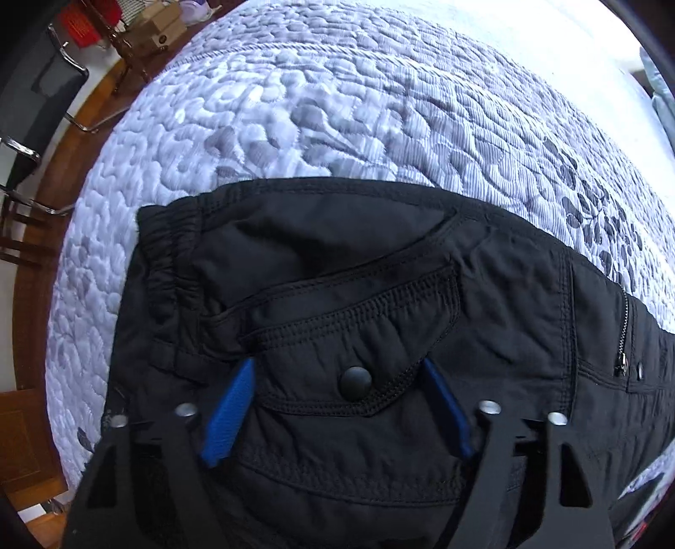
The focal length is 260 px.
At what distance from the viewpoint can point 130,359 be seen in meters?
0.093

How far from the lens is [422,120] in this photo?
126 millimetres

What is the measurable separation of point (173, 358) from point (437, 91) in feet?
0.722

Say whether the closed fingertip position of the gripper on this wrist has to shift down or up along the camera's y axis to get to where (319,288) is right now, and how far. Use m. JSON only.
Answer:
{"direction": "up", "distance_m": 0.035}

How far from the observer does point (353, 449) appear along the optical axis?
82mm

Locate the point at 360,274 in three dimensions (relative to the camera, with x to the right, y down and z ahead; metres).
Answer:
(0.009, -0.005, 0.098)

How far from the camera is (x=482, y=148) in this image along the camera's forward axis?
0.405 ft

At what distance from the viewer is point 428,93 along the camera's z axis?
0.426ft

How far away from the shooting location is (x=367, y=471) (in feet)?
0.250

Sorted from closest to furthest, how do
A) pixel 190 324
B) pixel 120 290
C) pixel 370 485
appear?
pixel 370 485 → pixel 190 324 → pixel 120 290

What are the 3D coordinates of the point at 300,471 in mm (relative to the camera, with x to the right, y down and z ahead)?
(-14, 67, 77)

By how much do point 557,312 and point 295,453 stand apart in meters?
0.140

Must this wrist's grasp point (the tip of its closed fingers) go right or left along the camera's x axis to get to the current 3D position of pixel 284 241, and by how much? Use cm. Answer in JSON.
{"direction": "left", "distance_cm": 2.0}

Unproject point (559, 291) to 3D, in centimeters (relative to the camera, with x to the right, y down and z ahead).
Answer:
(11.6, 0.2, 9.9)

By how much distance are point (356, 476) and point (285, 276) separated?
8.1 cm

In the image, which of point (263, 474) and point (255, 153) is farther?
point (255, 153)

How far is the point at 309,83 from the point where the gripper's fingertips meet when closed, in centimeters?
17.2

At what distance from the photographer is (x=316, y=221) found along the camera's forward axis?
98 millimetres

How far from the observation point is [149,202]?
126 mm

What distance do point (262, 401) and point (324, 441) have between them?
1.11 inches

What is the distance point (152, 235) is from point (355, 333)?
0.104 m

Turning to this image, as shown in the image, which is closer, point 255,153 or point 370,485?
point 370,485

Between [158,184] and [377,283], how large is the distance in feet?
0.482

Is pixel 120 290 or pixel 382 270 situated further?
pixel 120 290

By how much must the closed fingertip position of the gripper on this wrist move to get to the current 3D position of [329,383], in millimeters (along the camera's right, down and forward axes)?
(-3, 0, -40)

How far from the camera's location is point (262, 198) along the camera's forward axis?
10.2cm

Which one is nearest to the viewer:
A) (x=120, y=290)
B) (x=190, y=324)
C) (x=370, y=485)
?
(x=370, y=485)
